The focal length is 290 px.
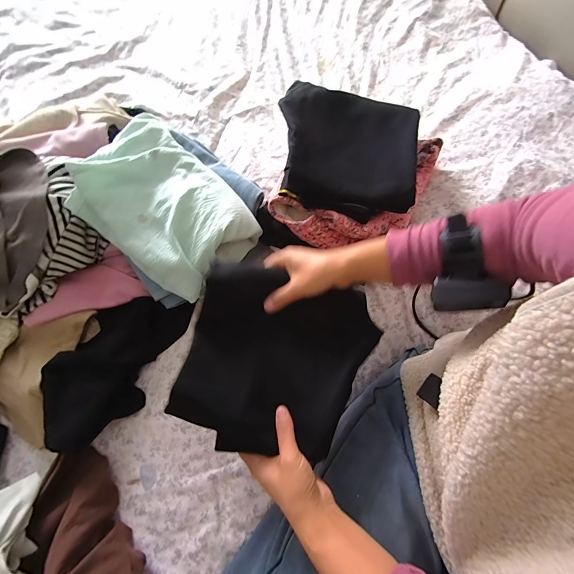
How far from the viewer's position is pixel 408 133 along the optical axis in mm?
464

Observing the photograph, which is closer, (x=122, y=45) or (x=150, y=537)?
(x=150, y=537)

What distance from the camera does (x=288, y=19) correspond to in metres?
0.747

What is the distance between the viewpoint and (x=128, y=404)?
1.551ft

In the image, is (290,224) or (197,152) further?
(197,152)

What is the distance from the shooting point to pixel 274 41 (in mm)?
754

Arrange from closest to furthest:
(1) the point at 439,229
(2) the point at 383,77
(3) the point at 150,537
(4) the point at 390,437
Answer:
(1) the point at 439,229, (4) the point at 390,437, (3) the point at 150,537, (2) the point at 383,77

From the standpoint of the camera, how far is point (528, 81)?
0.538m

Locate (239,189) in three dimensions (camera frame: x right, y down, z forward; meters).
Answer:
(-0.084, -0.173, 0.513)

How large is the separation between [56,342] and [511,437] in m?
0.586

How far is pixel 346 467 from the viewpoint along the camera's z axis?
0.364 metres

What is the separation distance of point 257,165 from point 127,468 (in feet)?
1.998

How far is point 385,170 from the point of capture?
44.7 cm

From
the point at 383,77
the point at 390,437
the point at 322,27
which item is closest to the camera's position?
the point at 390,437

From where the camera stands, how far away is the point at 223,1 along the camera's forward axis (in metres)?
0.810

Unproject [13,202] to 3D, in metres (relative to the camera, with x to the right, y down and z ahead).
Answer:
(-0.428, -0.132, 0.453)

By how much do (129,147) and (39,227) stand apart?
193 mm

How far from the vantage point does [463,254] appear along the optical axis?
29.9cm

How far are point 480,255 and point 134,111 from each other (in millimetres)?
789

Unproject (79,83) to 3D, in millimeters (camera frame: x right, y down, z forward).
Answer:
(-519, -510, 727)

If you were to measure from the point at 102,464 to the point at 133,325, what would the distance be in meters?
0.214

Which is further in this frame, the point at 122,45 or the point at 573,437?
the point at 122,45

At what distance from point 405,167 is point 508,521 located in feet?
1.401
